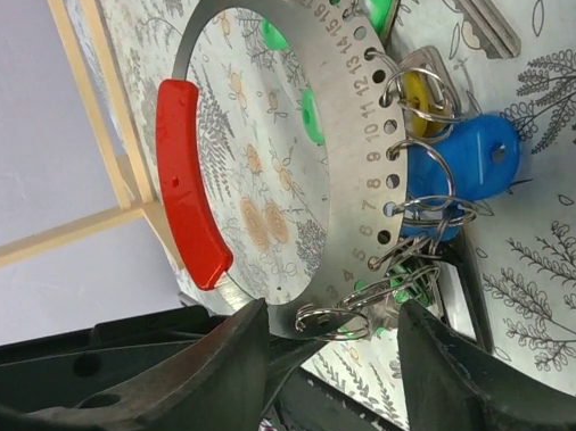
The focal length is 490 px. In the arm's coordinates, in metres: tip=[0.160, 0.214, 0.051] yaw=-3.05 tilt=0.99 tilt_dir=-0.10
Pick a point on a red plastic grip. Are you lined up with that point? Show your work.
Red plastic grip: pixel (205, 251)
Where the gripper would land, going straight down: (373, 291)
Error right in the picture ≈ -0.058 m
Error up in the picture ≈ -0.009 m, after correcting for the viewing angle (in raw pixels, the point is above the landing spot)
Picture right, in the arm's axes = (cos(yaw), sin(yaw)) = (cos(-3.05), sin(-3.05)) = (-0.996, -0.091)
Picture up, in the arm's axes = (-sin(yaw), cos(yaw)) = (0.091, -0.996)
Move = error right × picture right + error up × picture up = -0.058 × (-0.996, -0.091) + (-0.009) × (0.091, -0.996) = (0.057, 0.014) m
Target = tip + move = (0.160, 0.214) + (0.057, 0.014) = (0.217, 0.228) m
Distance to move = √(0.057² + 0.014²) = 0.059 m
Lined up (within 0.02 m)? 0.059 ≥ 0.02, so no
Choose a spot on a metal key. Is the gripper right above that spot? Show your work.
Metal key: pixel (503, 40)
Where the gripper would land, going straight down: (373, 291)
Error right in the picture ≈ 0.005 m
Error up in the picture ≈ 0.072 m
Picture right, in the arm's axes = (cos(yaw), sin(yaw)) = (cos(-3.05), sin(-3.05)) = (-0.996, -0.091)
Picture up, in the arm's axes = (-sin(yaw), cos(yaw)) = (0.091, -0.996)
Move = error right × picture right + error up × picture up = 0.005 × (-0.996, -0.091) + 0.072 × (0.091, -0.996) = (0.002, -0.072) m
Target = tip + move = (0.160, 0.214) + (0.002, -0.072) = (0.162, 0.142) m
Distance to move = √(0.002² + (-0.072)²) = 0.072 m
Lined up (within 0.02 m)? 0.072 ≥ 0.02, so no
